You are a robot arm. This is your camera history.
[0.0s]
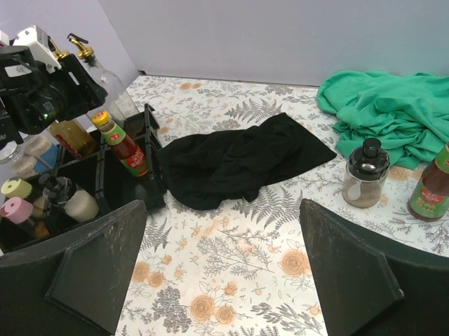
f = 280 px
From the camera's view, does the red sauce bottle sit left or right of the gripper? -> right
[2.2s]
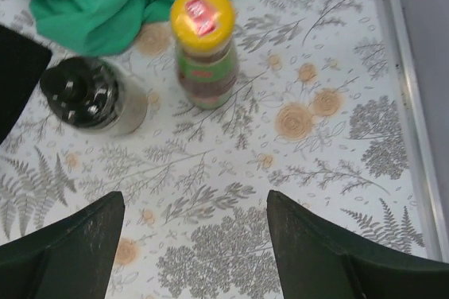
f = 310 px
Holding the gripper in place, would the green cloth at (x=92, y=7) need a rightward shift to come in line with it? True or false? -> true
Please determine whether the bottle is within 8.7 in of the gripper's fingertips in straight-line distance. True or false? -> true
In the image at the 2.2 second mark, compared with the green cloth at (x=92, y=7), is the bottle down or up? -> down
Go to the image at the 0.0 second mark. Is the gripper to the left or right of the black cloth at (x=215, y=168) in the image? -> right
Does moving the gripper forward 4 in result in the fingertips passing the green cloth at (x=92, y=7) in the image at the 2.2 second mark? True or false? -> false
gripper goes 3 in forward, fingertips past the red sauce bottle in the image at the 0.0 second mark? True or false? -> false
